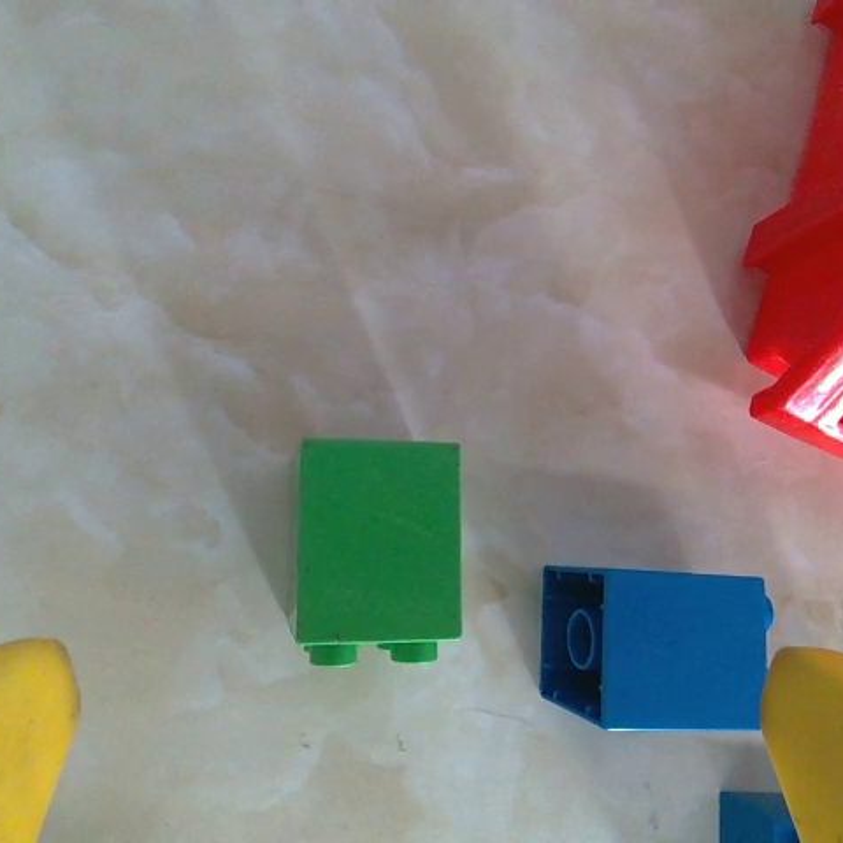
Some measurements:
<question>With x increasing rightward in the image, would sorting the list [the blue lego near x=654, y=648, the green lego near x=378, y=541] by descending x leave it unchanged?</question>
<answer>Yes.</answer>
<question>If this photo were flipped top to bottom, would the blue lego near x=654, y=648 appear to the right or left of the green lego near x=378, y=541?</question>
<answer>Right.</answer>
